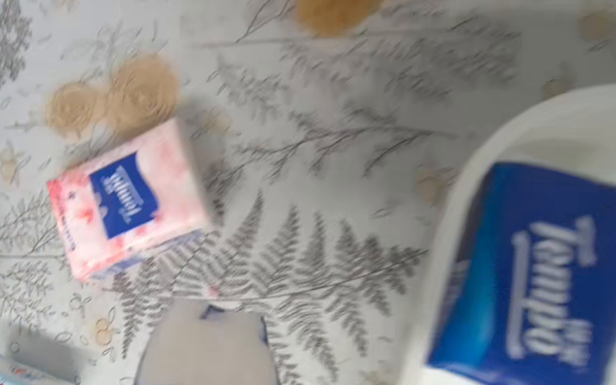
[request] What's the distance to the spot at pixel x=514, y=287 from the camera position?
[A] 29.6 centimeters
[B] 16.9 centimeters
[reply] B
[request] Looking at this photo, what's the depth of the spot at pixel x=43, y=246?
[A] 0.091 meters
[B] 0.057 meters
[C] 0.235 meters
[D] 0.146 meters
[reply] C
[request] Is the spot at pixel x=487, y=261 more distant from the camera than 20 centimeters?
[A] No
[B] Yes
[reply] A
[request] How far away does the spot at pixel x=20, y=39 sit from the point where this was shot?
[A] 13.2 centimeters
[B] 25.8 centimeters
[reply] B
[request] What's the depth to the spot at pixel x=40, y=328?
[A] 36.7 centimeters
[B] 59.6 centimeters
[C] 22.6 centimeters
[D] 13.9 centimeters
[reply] C
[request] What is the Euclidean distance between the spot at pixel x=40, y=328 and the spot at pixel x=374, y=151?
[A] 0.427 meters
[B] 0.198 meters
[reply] B
